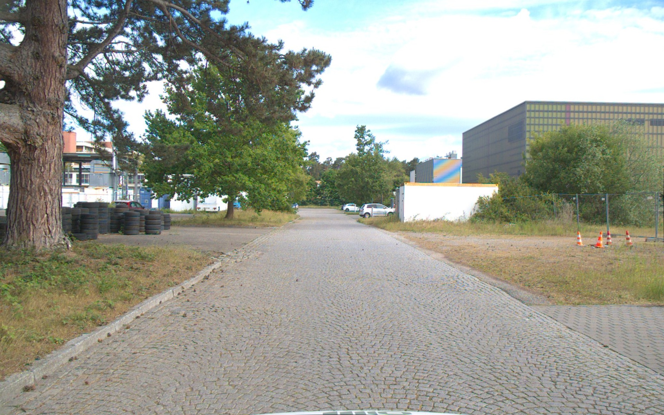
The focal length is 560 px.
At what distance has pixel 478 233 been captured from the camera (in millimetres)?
28446

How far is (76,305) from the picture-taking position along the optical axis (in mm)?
7255

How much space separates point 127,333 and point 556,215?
31542mm

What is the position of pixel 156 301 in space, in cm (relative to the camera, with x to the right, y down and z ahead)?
(-272, 140, 838)

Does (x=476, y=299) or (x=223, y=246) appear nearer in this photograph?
(x=476, y=299)

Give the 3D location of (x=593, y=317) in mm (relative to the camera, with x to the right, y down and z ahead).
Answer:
(3632, 1531, 7927)

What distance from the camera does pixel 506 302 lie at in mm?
8900

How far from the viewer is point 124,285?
8.86m

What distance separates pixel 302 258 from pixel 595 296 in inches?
315

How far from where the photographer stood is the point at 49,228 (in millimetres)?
10809

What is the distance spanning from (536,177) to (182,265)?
3128 cm

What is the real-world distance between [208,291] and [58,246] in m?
3.47

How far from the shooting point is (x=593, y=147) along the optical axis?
3420 centimetres

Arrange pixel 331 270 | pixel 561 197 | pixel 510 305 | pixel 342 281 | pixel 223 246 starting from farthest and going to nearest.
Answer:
1. pixel 561 197
2. pixel 223 246
3. pixel 331 270
4. pixel 342 281
5. pixel 510 305

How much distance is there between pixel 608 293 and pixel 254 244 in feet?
44.6

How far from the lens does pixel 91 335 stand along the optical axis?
241 inches

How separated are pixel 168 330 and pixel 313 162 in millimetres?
30274

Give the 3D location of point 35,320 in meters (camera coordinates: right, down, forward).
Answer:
(-3.38, 1.24, 6.25)

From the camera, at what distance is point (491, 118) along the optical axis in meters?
60.1

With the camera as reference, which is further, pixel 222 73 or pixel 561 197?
pixel 561 197

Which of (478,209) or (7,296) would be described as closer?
(7,296)

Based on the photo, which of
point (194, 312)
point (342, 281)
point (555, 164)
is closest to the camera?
point (194, 312)

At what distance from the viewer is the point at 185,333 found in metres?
6.77
